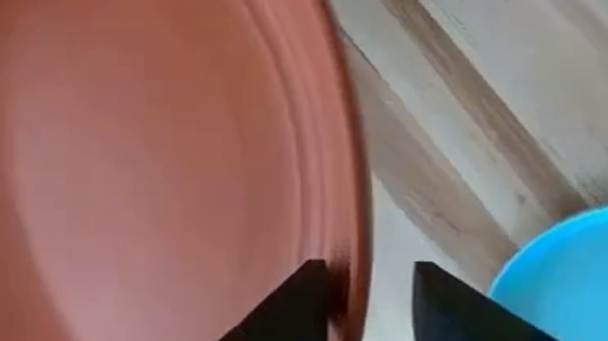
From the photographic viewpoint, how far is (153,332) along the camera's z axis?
0.143 metres

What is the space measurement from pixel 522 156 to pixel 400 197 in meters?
0.076

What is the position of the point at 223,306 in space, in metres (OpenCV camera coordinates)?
(-0.020, 0.034, 0.132)

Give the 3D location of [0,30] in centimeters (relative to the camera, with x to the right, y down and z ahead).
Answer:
(-9.3, -4.3, 16.8)

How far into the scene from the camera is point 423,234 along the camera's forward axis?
12.39 inches

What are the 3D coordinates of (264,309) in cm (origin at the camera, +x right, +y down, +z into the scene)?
(-0.6, 2.1, 8.0)

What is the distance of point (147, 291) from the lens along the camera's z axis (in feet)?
0.479

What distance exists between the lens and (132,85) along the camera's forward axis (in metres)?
0.146

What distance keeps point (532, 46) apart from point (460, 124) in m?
0.054

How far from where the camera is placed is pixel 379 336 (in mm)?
347

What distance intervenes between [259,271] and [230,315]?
0.015 meters

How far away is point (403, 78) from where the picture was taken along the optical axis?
303 millimetres

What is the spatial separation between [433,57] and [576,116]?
8.1cm

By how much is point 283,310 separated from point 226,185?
58 mm

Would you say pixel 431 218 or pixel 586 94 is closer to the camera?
pixel 586 94

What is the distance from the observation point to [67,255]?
16.0 centimetres

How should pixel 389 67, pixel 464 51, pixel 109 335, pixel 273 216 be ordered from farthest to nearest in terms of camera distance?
pixel 389 67, pixel 464 51, pixel 109 335, pixel 273 216

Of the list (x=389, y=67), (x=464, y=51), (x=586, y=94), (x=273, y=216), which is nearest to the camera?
(x=273, y=216)

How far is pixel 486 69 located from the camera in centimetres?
27.5

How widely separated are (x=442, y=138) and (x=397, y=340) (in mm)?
138

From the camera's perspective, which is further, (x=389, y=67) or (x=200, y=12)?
(x=389, y=67)

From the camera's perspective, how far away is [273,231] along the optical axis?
0.122 meters

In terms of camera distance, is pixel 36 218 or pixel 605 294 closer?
pixel 36 218
